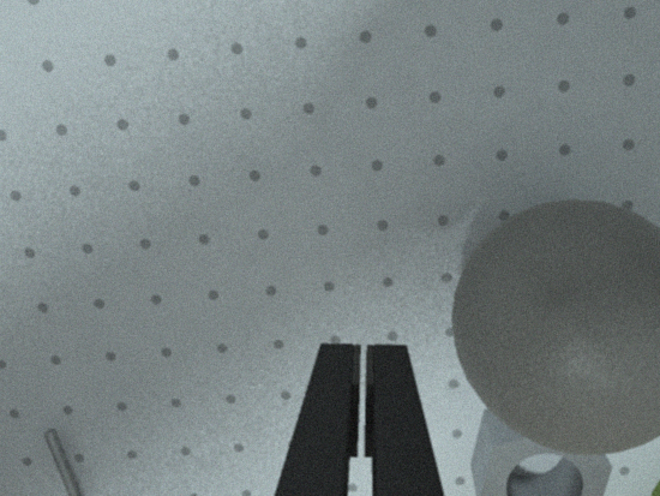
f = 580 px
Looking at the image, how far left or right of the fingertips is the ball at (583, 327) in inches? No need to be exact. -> 2 inches to the right.
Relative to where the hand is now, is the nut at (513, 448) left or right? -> Right.
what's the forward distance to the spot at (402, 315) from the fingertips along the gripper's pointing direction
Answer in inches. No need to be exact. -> Approximately 3 inches.
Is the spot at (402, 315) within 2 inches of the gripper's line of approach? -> Yes.
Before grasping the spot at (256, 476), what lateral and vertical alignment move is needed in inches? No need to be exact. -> 2 inches to the left / 3 inches down.
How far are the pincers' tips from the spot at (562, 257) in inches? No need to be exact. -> Approximately 2 inches.
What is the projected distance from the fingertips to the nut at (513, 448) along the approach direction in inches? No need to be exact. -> Approximately 2 inches.
